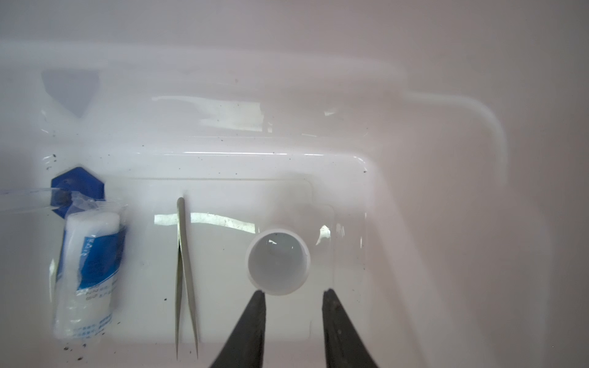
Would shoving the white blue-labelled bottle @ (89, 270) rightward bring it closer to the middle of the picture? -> Yes
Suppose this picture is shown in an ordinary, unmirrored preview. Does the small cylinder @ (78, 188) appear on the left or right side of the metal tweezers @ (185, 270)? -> Left
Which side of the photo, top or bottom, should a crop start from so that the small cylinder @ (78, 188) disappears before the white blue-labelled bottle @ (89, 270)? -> Top
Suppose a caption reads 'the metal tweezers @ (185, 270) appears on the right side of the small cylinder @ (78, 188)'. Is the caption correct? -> Yes
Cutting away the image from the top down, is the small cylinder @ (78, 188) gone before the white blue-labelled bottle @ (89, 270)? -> Yes
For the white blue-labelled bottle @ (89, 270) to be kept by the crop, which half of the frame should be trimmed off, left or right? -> Right
